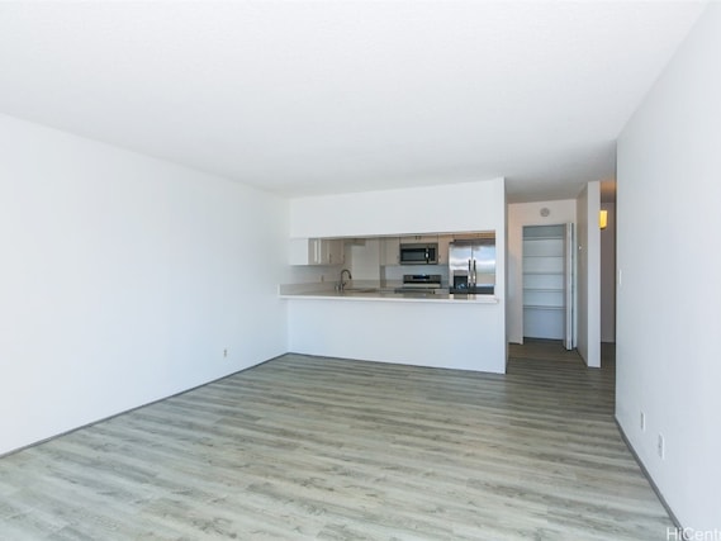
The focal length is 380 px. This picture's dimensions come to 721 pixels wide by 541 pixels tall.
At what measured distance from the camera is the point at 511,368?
4.85m

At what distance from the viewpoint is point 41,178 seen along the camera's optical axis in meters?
2.85

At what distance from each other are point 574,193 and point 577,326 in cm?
205

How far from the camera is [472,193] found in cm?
465

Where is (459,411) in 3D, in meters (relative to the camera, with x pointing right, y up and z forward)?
(0.91, -1.29, 3.45)

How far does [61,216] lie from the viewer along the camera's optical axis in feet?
9.75

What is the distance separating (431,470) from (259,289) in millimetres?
3433

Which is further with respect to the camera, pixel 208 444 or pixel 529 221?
pixel 529 221

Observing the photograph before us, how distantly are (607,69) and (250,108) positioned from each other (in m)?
2.12

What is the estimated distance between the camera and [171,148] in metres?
3.38

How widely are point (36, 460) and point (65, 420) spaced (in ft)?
1.40

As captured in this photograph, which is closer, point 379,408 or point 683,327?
point 683,327

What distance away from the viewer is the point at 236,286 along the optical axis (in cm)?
472

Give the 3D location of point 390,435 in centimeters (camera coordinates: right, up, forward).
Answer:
(24, -130, 299)

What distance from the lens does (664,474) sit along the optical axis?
2011mm

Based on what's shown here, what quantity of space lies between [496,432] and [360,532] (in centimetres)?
154

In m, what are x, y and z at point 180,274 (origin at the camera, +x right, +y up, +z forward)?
(-1.87, -0.04, 3.97)

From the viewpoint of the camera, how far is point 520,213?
20.8 feet

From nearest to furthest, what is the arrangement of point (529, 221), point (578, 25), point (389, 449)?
point (578, 25) → point (389, 449) → point (529, 221)

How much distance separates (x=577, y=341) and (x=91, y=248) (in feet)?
20.8

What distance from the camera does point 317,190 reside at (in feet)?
16.8

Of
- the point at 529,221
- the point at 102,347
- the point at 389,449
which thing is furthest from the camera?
the point at 529,221
